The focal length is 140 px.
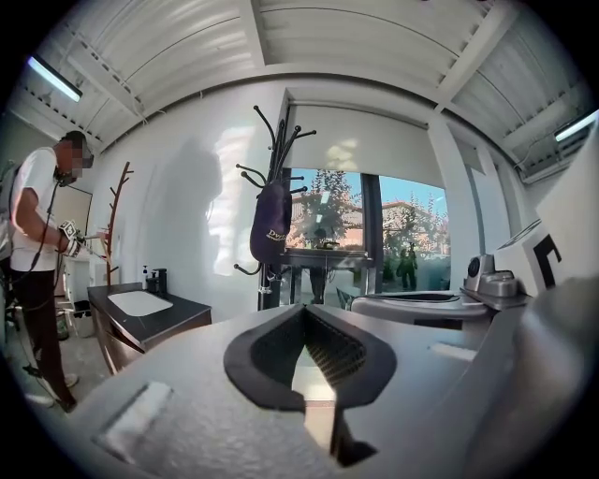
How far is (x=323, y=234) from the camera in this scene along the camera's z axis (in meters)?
1.042

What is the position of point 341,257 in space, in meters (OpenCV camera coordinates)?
(0.282, 0.147, 0.979)

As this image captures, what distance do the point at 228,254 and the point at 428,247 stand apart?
63.62 inches

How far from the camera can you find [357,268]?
0.971 meters

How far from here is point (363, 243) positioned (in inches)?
40.26

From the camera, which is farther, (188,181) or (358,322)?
(188,181)

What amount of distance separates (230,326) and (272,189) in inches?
15.74

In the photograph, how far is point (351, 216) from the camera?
3.440 ft

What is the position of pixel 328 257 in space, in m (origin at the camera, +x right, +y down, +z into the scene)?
(0.188, 0.146, 0.983)

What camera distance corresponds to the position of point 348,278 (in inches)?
39.89

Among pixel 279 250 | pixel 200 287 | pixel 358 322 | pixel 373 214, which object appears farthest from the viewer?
pixel 373 214

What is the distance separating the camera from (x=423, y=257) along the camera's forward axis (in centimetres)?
106.4

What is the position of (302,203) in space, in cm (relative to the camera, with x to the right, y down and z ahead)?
(1.0, -26.1, 107.2)

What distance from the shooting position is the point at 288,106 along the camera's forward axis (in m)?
1.055

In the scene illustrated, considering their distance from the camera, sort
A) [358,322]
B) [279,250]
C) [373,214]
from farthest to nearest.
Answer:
[373,214] → [279,250] → [358,322]

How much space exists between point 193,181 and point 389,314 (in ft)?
3.862

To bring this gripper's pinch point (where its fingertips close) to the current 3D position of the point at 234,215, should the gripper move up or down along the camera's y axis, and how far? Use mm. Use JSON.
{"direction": "up", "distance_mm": 179}

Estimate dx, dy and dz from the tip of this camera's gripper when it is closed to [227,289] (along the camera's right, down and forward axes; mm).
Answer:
(-425, 244, 612)

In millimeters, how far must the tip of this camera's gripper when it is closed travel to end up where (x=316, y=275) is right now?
951

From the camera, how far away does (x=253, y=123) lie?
852mm

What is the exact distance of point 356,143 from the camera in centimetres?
100.2

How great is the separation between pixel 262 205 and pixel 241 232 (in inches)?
16.29

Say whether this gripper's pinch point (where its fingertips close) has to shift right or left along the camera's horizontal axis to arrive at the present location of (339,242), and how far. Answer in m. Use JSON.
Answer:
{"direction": "right", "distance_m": 0.273}

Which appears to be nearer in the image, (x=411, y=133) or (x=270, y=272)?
(x=270, y=272)

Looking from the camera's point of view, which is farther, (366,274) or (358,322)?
(366,274)

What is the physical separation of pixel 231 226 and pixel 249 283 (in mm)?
334

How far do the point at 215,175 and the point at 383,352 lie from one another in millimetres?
1072
